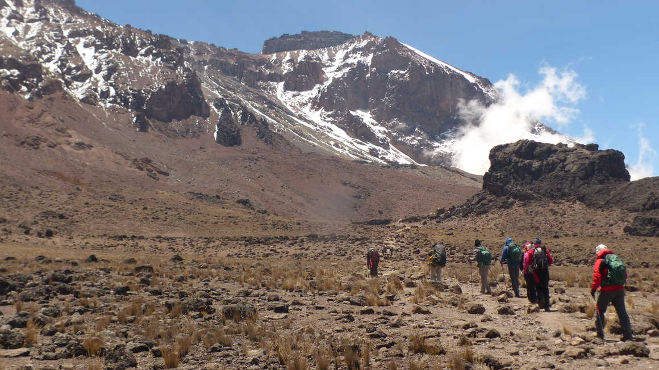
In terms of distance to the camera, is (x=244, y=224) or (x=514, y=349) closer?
(x=514, y=349)

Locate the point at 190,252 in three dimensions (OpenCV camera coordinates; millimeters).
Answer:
(-11635, 5616, 40906)

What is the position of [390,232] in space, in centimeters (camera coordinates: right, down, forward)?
(607, 482, 4922)

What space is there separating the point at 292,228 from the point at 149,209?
65.6 ft

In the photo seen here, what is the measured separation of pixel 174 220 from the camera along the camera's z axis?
195ft

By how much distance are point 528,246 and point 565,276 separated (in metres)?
8.00

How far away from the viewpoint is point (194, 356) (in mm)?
8898

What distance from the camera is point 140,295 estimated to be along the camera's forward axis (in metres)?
15.6

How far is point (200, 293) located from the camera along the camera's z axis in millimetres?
16000

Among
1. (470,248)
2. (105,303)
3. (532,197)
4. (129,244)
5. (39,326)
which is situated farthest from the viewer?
(532,197)

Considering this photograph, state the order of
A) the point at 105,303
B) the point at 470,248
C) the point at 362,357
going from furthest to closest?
the point at 470,248 → the point at 105,303 → the point at 362,357

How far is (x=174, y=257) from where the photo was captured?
102ft

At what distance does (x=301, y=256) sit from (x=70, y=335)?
25781mm

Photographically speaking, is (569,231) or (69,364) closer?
(69,364)

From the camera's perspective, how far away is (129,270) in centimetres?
2270

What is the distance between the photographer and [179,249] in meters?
42.2

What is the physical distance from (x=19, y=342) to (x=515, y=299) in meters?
12.3

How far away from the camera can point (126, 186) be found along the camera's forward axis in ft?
251

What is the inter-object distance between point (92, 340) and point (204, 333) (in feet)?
6.78

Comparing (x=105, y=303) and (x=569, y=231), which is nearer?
(x=105, y=303)

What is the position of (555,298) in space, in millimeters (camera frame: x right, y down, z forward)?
(6404, 3214, 13906)

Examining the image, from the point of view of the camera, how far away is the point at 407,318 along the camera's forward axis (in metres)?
12.0

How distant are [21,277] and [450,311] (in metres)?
15.1
